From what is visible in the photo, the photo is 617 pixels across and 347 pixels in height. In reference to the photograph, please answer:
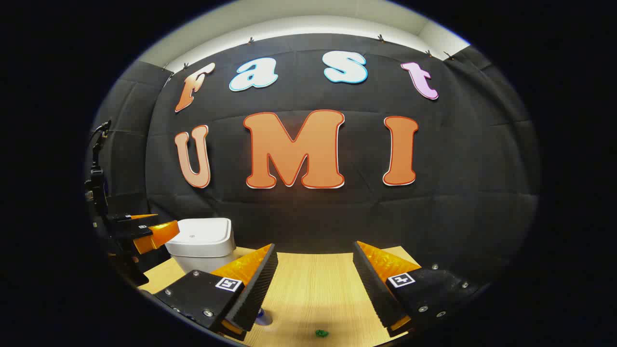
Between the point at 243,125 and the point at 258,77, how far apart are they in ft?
0.945

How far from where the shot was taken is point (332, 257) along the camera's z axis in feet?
2.414

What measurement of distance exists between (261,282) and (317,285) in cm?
62.0

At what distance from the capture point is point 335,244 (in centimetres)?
72.0

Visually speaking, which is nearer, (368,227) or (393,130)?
(393,130)

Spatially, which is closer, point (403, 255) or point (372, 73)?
point (372, 73)

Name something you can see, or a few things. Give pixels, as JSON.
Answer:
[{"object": "small green crumpled paper", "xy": [321, 333]}]

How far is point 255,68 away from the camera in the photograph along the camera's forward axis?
1.841 ft

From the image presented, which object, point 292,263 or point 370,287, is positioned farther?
point 292,263

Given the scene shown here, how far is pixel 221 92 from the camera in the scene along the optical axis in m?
0.581

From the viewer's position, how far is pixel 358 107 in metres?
0.585

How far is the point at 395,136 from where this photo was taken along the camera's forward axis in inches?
23.56

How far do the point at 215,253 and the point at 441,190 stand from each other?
1.061m

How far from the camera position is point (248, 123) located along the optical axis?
600mm

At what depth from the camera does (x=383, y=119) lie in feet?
1.929

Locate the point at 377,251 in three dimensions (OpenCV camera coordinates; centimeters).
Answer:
(6.3, 7.8, 12.0)

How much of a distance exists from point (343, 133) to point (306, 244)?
2.036 ft

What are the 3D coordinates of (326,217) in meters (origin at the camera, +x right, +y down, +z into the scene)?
(0.077, 0.207, 0.685)
